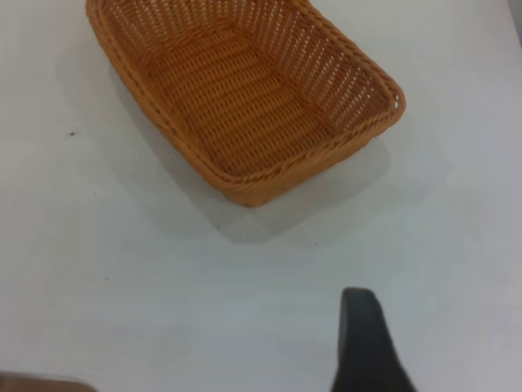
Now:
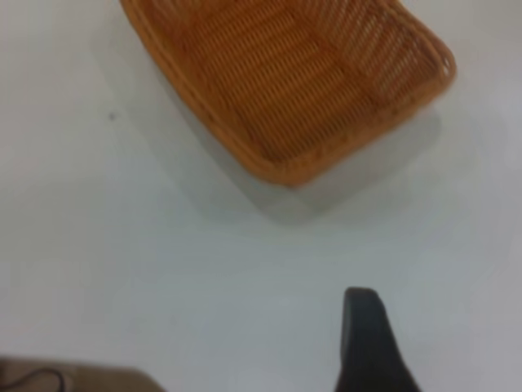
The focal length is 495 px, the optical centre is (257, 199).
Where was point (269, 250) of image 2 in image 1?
[225, 268]
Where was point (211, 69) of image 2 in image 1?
[176, 96]
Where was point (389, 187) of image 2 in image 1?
[343, 212]
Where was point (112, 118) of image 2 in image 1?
[73, 136]
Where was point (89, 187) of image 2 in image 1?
[44, 201]
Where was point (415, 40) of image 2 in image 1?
[369, 78]
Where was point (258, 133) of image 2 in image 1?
[220, 157]
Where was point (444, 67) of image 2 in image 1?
[394, 101]
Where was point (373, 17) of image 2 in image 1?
[331, 57]
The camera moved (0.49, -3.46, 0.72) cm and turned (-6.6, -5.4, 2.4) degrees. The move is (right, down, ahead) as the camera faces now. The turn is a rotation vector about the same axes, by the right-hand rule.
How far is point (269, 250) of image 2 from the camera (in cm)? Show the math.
Match in image 1: (225, 268)
Lens distortion: small
Corrected for the turn = (225, 268) rotated by (6.6, 5.4, -2.4) degrees = (274, 211)
Shift in y = 211 − 250 = -39 px
Pixels from centre = 211 − 199 = 12 px
Depth = (focal length × move down − pixels from centre × move ahead) / shift = (495 × (-3.46) − 12 × 0.72) / (-39) = (-1712.7 − 8.64) / (-39) = -1721.34 / (-39) = 44.1 cm
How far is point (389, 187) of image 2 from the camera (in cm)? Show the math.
Match in image 1: (343, 212)
Lens distortion: small
Corrected for the turn = (343, 212) rotated by (6.6, 5.4, -2.4) degrees = (392, 150)
Shift in y = 150 − 187 = -37 px
Pixels from centre = 150 − 199 = -49 px
Depth = (focal length × move down − pixels from centre × move ahead) / shift = (495 × (-3.46) − (-49) × 0.72) / (-37) = (-1712.7 − (-35.28)) / (-37) = -1677.42 / (-37) = 45.3 cm
